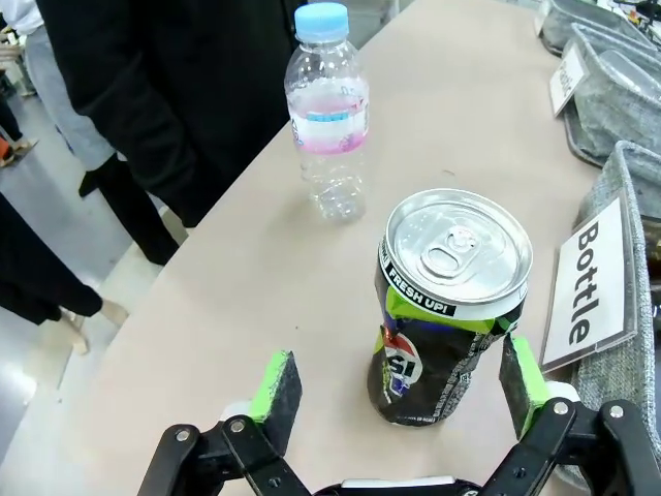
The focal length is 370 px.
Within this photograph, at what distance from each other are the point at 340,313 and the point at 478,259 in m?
0.149

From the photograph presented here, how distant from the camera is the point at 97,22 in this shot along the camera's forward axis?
27.4 centimetres

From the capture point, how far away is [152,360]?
0.798ft

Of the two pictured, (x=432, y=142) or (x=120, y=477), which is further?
(x=432, y=142)

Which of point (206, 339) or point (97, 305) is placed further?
point (97, 305)

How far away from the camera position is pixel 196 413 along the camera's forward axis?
0.218 metres

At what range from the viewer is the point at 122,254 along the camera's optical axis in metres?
1.437

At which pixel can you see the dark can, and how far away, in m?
[446,320], 0.119 m

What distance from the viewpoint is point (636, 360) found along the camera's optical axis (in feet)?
0.449

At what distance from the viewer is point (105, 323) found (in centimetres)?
119.3

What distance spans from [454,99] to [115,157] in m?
0.954

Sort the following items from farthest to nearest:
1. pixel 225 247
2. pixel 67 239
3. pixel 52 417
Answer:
pixel 67 239, pixel 52 417, pixel 225 247

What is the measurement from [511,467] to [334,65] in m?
0.213

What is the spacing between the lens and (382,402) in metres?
0.194

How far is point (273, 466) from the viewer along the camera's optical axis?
0.079m

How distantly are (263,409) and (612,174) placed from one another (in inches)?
11.88

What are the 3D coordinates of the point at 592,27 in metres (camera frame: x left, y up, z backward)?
(-0.454, 0.394, -0.447)

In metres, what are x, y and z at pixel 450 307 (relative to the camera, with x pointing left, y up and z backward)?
(-0.038, -0.017, -0.115)
